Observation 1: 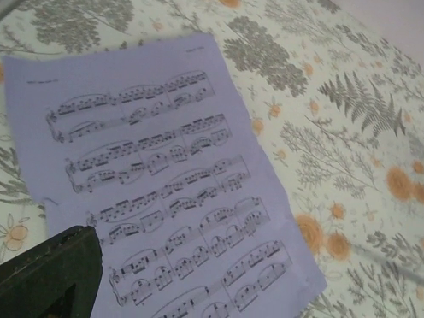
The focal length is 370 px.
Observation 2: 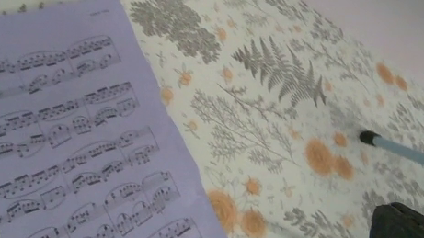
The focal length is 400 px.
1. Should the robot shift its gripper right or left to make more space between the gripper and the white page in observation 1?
right
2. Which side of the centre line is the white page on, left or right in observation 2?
left
